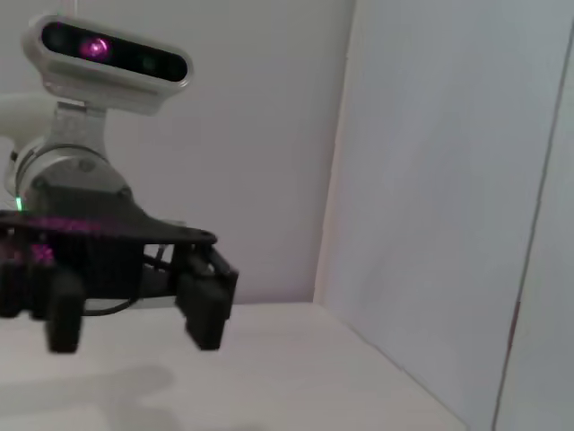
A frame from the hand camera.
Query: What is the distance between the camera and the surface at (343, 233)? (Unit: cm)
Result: around 82.9 cm
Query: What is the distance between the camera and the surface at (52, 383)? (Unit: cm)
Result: around 56.6 cm
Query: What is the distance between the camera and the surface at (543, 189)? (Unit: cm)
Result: around 49.5 cm
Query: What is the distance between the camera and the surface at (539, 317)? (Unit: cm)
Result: around 49.9 cm
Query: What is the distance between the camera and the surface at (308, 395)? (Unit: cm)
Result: around 59.7 cm
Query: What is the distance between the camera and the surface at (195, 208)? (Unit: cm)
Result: around 79.4 cm
